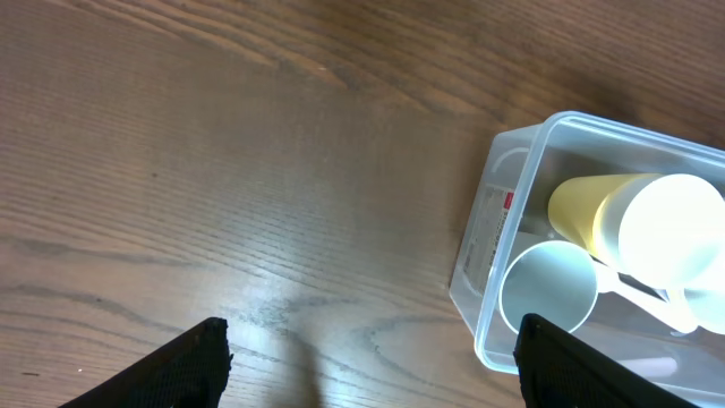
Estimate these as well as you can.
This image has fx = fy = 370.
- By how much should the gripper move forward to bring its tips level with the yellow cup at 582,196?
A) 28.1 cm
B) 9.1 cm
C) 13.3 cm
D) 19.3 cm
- D
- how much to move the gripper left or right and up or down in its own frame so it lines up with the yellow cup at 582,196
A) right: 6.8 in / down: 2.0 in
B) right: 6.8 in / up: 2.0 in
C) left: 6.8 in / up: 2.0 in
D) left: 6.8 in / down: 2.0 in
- A
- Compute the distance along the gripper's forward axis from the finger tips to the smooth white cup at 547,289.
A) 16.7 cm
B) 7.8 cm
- A
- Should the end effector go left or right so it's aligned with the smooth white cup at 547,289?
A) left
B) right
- B
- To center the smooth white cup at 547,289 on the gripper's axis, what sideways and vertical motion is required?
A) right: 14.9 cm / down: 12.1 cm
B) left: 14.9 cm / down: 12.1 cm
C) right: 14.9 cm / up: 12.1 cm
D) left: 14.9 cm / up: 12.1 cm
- A
